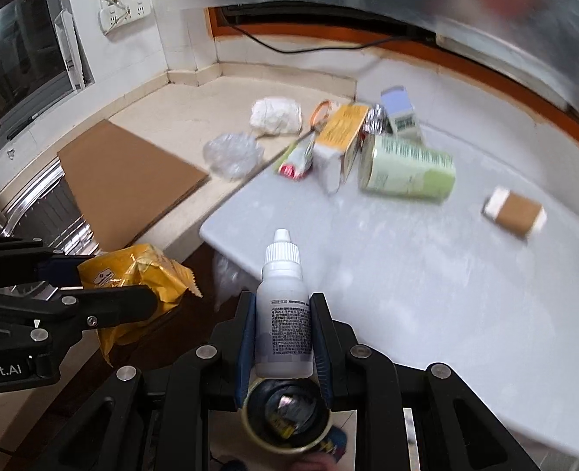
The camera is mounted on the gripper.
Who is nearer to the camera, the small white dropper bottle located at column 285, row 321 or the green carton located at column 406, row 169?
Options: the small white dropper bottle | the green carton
the small white dropper bottle
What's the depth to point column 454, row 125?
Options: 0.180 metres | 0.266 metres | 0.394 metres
0.394 metres
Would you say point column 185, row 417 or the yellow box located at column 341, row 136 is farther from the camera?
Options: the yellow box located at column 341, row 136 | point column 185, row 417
the yellow box located at column 341, row 136
